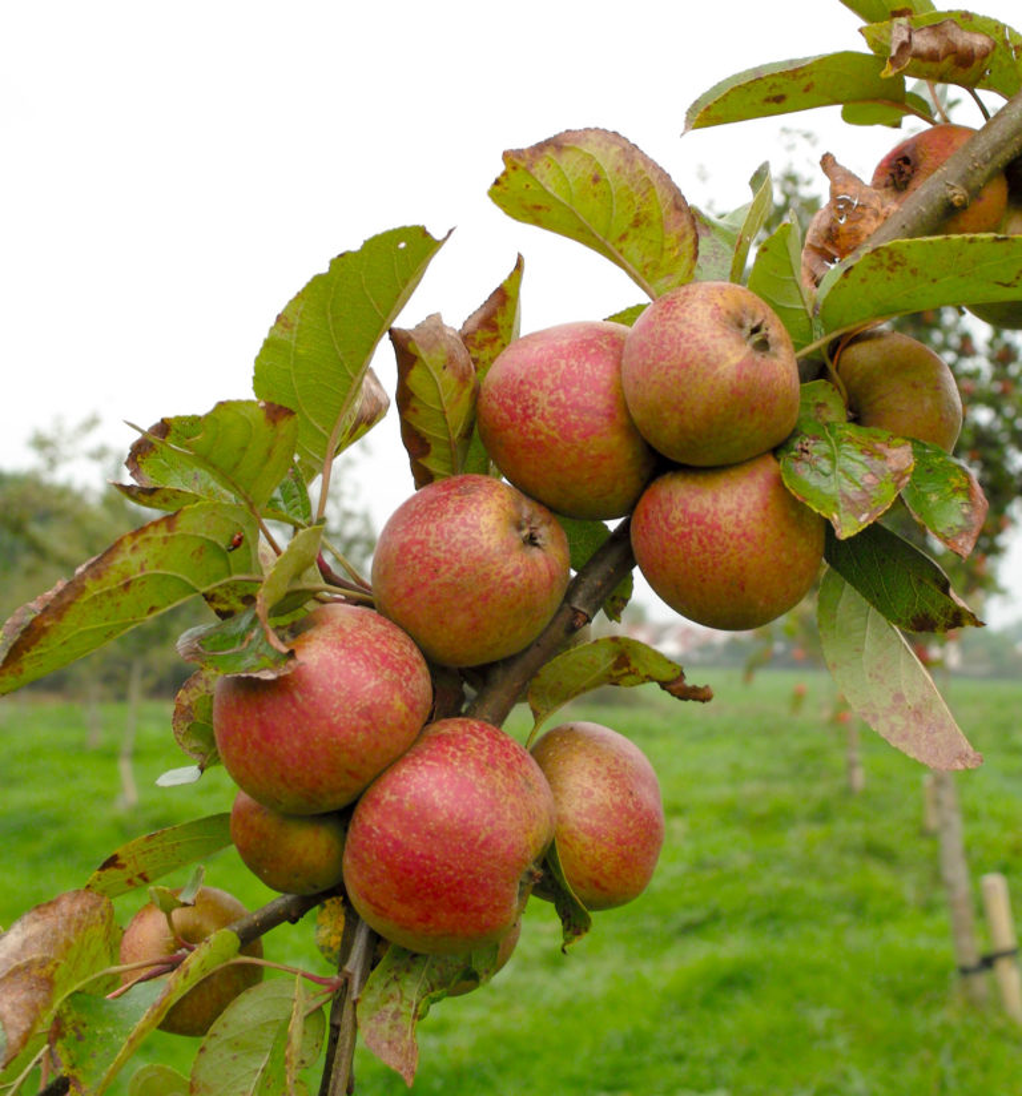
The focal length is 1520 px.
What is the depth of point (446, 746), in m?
0.460
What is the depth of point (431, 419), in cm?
48.8
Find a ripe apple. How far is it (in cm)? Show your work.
Location: (449, 839)
Edges: (398, 943), (502, 730)
Span in the image = √((502 - 398)² + (943 - 730)²) = 237 px
Physical span ≈ 7.0 cm
Distance = focal length · physical span / span in the image = 1520 · 7.0 / 237 = 44.9 cm
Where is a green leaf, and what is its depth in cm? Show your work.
Location: (341, 342)
Edges: (301, 464), (394, 230)
Span in the image = √((394 - 301)² + (464 - 230)²) = 252 px
Physical span ≈ 7.7 cm
Distance = focal length · physical span / span in the image = 1520 · 7.7 / 252 = 46.4 cm
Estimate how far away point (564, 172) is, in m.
0.484
